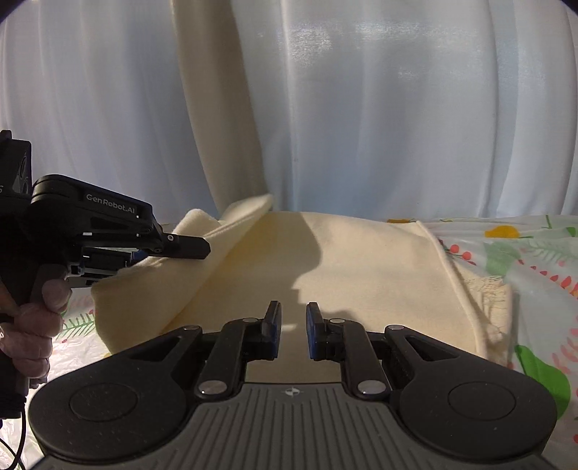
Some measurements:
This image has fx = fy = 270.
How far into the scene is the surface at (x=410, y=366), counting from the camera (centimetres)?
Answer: 6.2 cm
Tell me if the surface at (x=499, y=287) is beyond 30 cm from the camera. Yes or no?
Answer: No
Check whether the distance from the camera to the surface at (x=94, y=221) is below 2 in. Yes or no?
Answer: No
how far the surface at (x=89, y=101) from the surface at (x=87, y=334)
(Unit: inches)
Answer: 17.1 in
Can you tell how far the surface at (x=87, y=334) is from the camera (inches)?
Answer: 9.8 in
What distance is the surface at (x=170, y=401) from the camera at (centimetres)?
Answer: 4.8 cm
